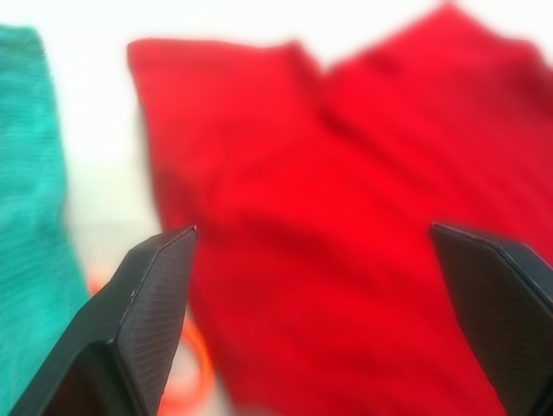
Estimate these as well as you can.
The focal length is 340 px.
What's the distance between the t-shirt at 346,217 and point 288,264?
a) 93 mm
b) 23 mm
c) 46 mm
c
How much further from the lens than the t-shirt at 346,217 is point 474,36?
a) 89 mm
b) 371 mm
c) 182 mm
c
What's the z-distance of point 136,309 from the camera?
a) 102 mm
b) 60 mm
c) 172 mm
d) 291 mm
b
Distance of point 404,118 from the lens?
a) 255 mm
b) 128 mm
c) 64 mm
a
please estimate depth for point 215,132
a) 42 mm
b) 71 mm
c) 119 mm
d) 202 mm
d
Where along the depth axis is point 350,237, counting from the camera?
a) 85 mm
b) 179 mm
b
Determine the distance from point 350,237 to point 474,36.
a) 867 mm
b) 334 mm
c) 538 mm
b
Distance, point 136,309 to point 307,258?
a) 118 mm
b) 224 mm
a
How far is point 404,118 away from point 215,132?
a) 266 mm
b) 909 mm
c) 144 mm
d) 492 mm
c
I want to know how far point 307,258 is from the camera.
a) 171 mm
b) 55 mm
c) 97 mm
a
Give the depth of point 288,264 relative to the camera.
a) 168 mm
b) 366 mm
a
